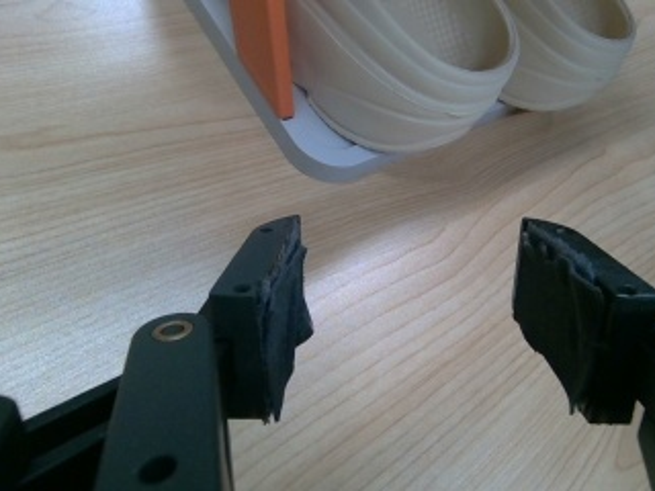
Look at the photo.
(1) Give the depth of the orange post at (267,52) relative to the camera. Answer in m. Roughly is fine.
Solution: I'd estimate 0.18 m.
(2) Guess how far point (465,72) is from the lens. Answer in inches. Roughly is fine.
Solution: Around 6 in.
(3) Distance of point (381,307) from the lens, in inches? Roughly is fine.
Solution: Depth: 7 in.
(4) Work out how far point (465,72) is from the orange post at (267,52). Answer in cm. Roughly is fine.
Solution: The distance is about 8 cm.
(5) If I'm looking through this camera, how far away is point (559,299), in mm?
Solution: 82 mm, roughly.
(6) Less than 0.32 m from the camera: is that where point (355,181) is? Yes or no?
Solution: Yes.
